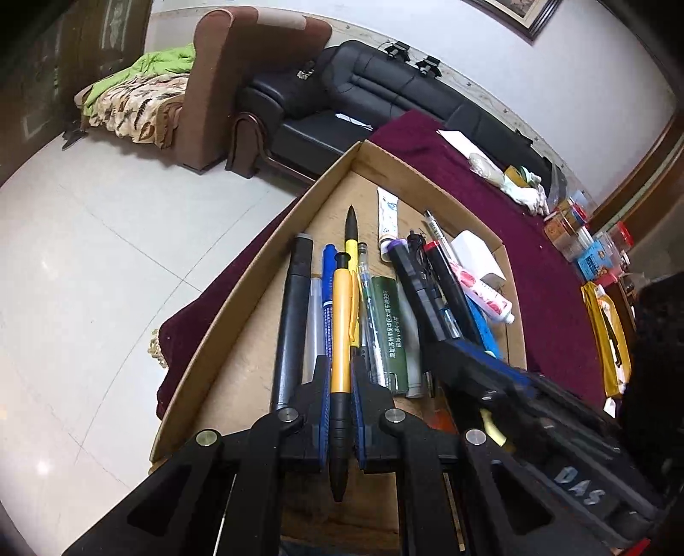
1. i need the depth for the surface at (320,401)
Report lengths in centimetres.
About 8.8 cm
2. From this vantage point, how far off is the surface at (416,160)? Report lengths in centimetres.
About 36.7 cm
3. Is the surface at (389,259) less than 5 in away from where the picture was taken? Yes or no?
No
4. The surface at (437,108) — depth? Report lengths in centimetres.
About 116.4 cm
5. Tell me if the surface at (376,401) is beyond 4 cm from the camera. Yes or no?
Yes
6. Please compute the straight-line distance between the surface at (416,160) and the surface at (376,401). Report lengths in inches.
About 15.5 in
